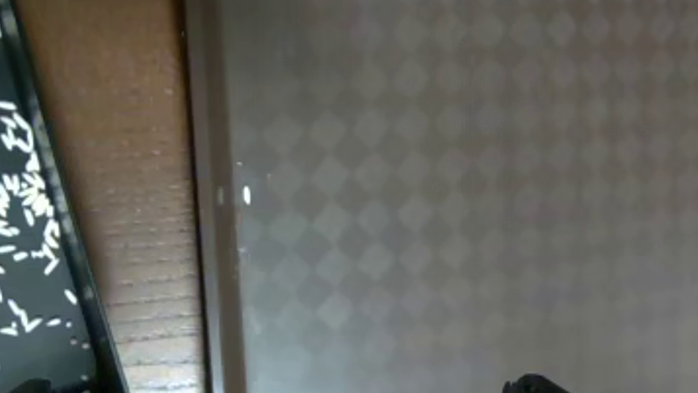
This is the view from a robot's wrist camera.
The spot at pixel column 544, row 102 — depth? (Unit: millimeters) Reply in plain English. From where the picture was taken, the spot at pixel column 544, row 102 is about 278 millimeters away.
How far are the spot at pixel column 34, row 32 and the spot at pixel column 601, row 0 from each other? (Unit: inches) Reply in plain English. The spot at pixel column 601, row 0 lies at a distance from the spot at pixel column 34, row 32 of about 9.0 inches.
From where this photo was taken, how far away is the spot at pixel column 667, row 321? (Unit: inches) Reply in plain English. The spot at pixel column 667, row 321 has a depth from the camera of 12.5 inches.
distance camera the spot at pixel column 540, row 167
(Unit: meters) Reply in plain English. The spot at pixel column 540, row 167 has a depth from the camera of 0.281 meters.
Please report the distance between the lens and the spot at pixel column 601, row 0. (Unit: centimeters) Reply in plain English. The distance from the camera to the spot at pixel column 601, row 0 is 28.3 centimeters.
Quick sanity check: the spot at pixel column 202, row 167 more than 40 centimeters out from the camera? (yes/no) No
